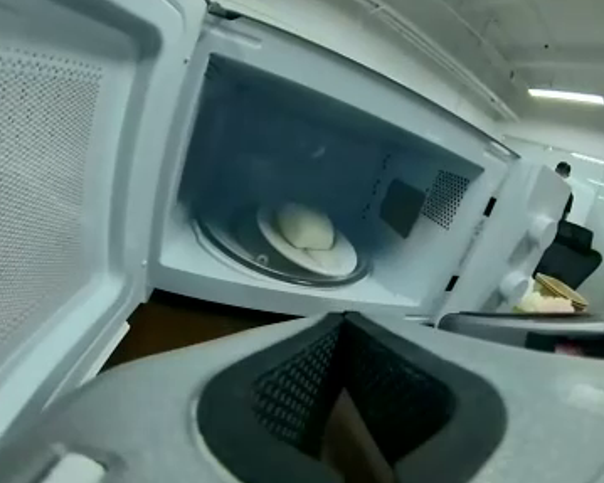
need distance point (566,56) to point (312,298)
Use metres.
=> Estimated: 5.139 metres.
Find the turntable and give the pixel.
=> (224,244)
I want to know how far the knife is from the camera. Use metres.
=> This photo doesn't show any knife.
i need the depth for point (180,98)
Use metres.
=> About 0.158 metres from the camera.
